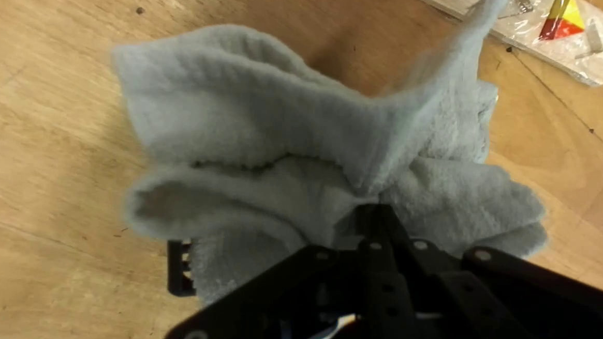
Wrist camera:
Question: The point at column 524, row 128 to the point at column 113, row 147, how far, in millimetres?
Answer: 354

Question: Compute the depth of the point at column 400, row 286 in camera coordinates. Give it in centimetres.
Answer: 9.7

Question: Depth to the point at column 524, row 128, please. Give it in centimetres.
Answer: 35.9

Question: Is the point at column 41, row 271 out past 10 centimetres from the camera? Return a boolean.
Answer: True

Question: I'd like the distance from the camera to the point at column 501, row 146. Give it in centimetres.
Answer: 35.7

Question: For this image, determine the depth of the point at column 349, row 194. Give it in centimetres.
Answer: 17.9

